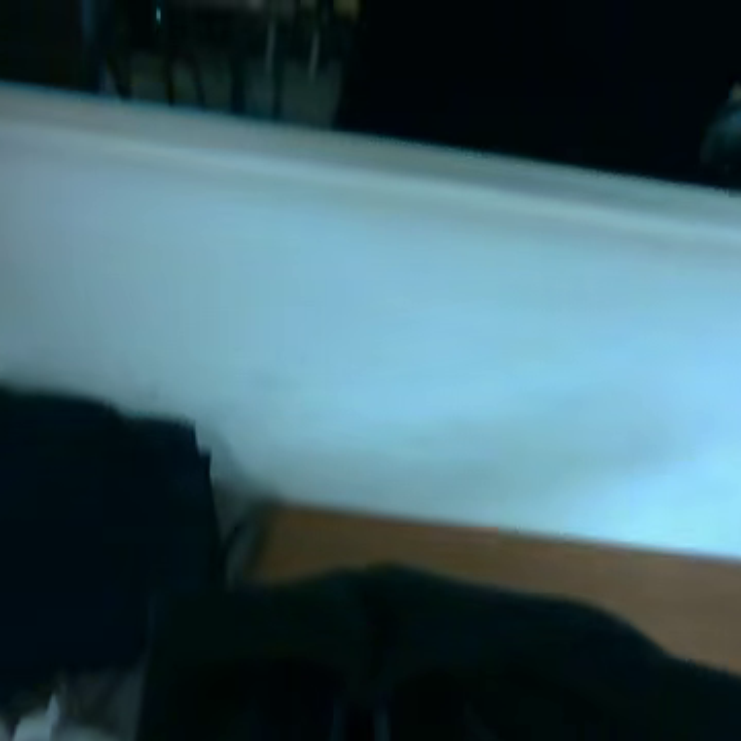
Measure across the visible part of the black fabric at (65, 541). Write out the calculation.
Real span ~ 24.5 cm
Opposite edges: (30, 688), (99, 404)
Apparent span = sqrt((99 - 30)**2 + (688 - 404)**2) = 292 px
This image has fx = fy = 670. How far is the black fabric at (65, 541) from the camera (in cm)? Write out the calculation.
Distance = focal length * real span / apparent span = 670 * 24.5 / 292 = 56.2 cm
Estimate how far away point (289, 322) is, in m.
0.570
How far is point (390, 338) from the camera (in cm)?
57.5
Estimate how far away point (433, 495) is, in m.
0.702
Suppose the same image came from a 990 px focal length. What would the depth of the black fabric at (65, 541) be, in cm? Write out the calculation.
Distance = focal length * real span / apparent span = 990 * 24.5 / 292 = 83.1 cm
